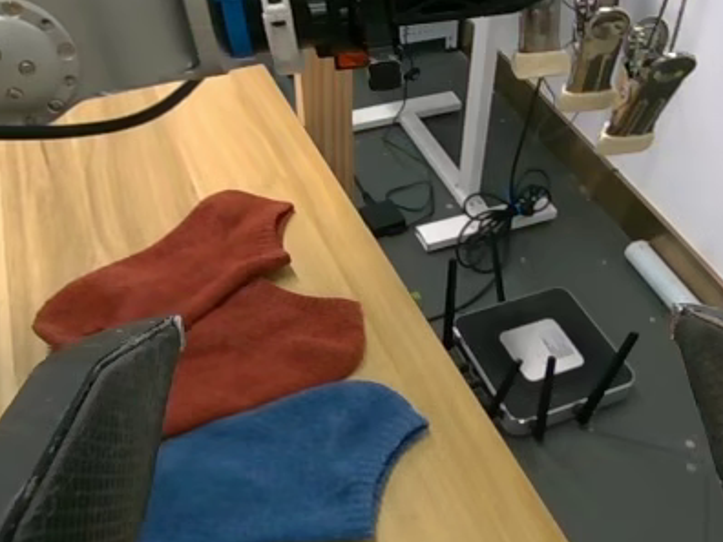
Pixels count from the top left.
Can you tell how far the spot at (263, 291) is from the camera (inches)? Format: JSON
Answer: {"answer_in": 18.3}
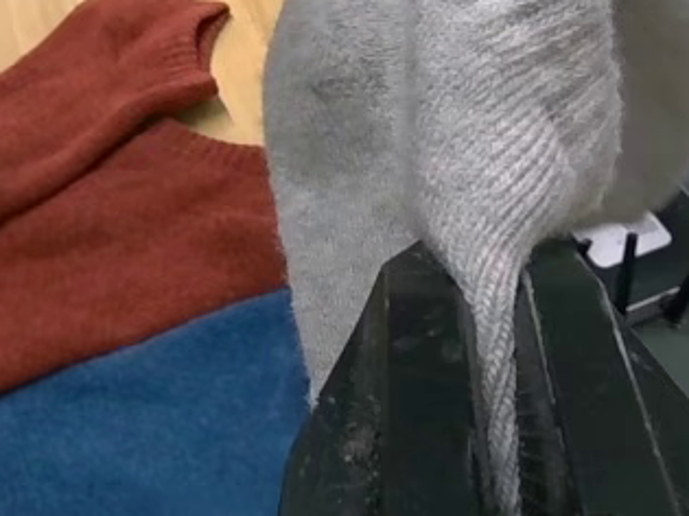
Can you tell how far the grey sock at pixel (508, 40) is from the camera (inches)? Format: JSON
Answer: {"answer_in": 3.3}
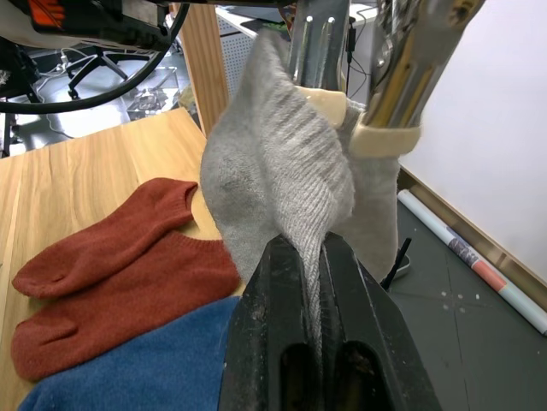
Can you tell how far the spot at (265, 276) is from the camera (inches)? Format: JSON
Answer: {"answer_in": 2.7}
